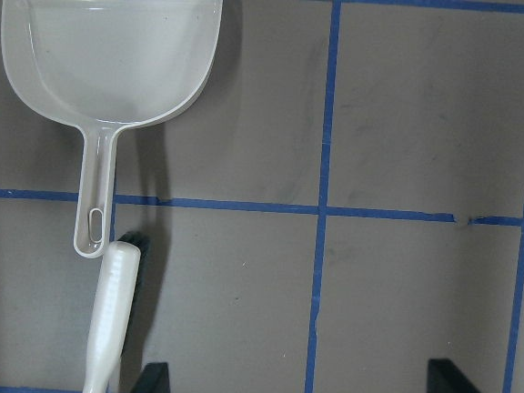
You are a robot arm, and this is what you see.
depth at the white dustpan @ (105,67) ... 47.2 centimetres
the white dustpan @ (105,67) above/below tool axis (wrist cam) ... Up: 19.4 centimetres
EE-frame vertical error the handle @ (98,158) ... Up: 9.0 centimetres
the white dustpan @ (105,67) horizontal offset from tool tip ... Left: 19.5 centimetres
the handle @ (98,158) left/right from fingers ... Left: 17.7 centimetres
